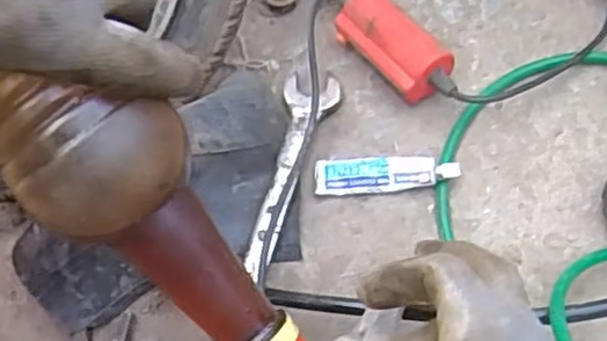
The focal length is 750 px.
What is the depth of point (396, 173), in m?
0.528
